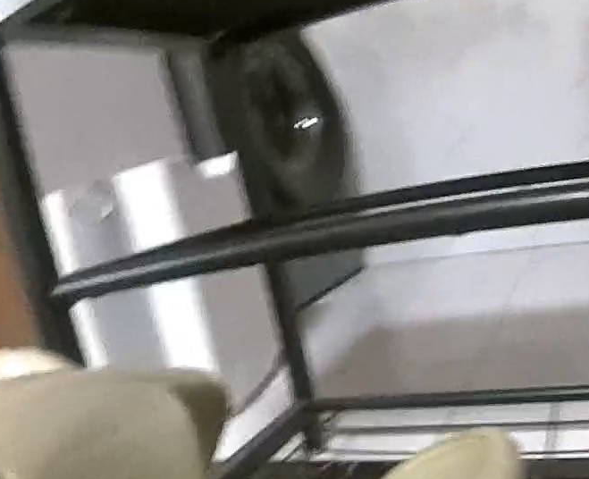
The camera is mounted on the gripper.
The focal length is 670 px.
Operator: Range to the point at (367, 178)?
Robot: The camera sees the point at (367, 178) at a depth of 1.8 m.
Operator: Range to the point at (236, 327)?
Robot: The camera sees the point at (236, 327) at a depth of 0.9 m.
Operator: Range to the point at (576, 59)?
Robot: The camera sees the point at (576, 59) at a depth of 1.5 m.
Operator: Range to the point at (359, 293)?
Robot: The camera sees the point at (359, 293) at a depth of 1.5 m.
